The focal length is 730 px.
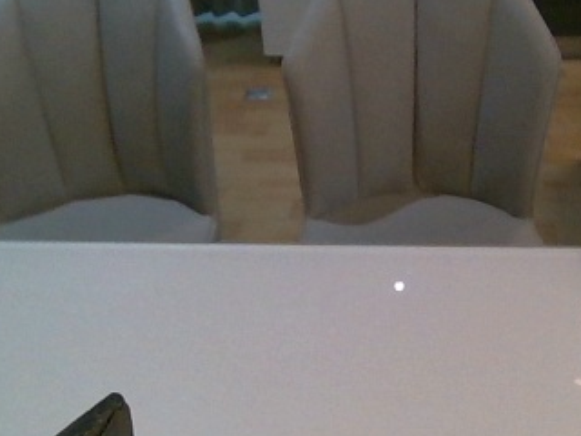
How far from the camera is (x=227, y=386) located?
2.052 feet

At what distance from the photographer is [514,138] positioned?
114.9cm

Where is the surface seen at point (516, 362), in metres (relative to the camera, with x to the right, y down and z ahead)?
(0.201, 0.128, 0.620)

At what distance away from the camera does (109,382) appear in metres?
0.64

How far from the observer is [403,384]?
23.99 inches

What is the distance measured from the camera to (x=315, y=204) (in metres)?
1.26

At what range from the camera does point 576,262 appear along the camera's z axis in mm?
747

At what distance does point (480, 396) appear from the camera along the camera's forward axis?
58.8 cm

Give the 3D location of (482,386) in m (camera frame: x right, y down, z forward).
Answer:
(0.164, 0.144, 0.599)

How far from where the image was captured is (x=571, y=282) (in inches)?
28.18

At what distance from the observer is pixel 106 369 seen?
2.152 feet

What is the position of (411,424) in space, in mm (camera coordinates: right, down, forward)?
(97, 166, 567)
